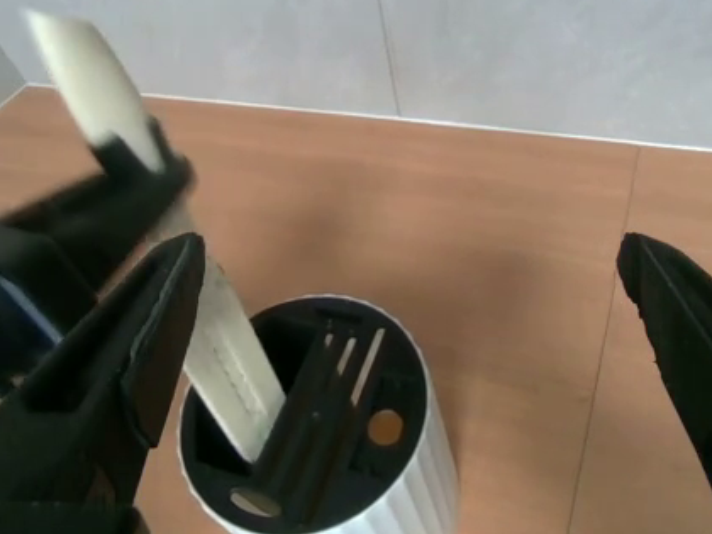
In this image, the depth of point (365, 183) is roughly 0.75 meters.
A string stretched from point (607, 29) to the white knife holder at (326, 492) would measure 0.55 meters.
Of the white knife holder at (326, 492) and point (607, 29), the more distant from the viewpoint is point (607, 29).
